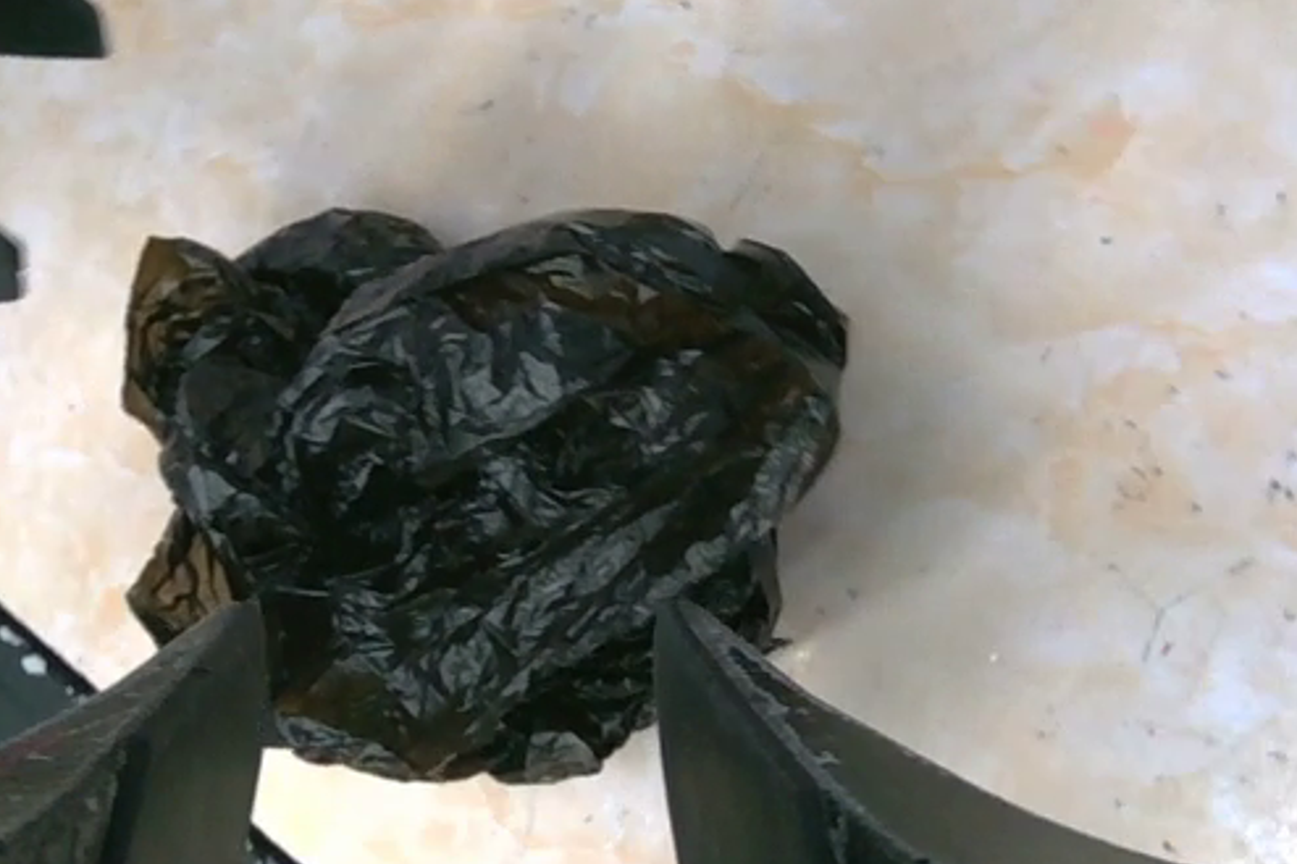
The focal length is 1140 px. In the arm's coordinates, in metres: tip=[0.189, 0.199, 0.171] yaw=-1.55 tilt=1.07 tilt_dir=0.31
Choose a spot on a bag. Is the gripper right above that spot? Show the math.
Bag: pixel (492, 468)
Where the gripper would land: (587, 621)
Gap right in the picture ≈ -0.012 m
Gap up in the picture ≈ 0.025 m
Picture right, in the arm's axes = (cos(yaw), sin(yaw)) = (cos(-1.55), sin(-1.55)) = (0.021, -1.000)
Picture up, in the arm's axes = (-sin(yaw), cos(yaw)) = (1.000, 0.021)
Move = gap right × picture right + gap up × picture up = -0.012 × (0.021, -1.000) + 0.025 × (1.000, 0.021) = (0.025, 0.013) m
Goal = tip + move = (0.189, 0.199) + (0.025, 0.013) = (0.214, 0.212) m
Length of the move = √(0.025² + 0.013²) = 0.028 m
Lined up (within 0.02 m)? 0.028 ≥ 0.02, so no
